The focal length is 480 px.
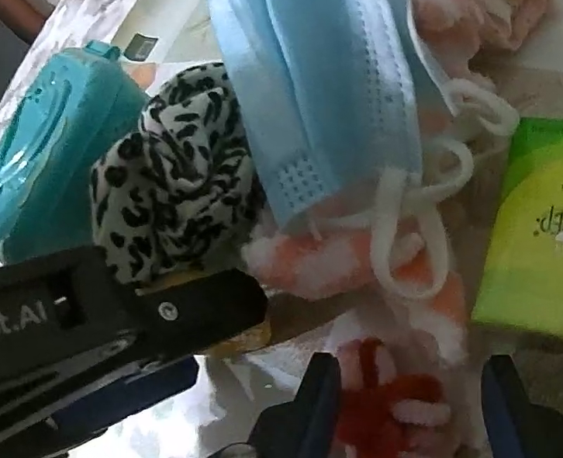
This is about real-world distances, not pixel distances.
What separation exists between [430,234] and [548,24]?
107 millimetres

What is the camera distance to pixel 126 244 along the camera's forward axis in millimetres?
132

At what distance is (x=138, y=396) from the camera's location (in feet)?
0.521

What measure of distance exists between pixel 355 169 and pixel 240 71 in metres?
0.038

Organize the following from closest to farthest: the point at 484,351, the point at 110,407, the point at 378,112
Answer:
the point at 378,112
the point at 484,351
the point at 110,407

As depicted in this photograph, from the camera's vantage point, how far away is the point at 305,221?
0.120 m

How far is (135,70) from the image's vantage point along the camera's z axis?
305 millimetres

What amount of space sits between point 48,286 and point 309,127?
0.065m

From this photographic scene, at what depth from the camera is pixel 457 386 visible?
0.130m

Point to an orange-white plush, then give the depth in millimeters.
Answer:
(320, 268), 123 millimeters

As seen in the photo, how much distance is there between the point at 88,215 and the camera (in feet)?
0.502

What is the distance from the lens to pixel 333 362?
109 mm

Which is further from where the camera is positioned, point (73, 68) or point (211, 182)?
point (73, 68)

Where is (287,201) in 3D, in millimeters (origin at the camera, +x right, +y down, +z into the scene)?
(1, -7, 114)

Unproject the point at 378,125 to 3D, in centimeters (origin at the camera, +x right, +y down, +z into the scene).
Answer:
(2.2, -2.4, 10.8)

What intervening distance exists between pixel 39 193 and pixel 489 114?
136 mm

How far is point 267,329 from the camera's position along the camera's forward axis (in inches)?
6.33
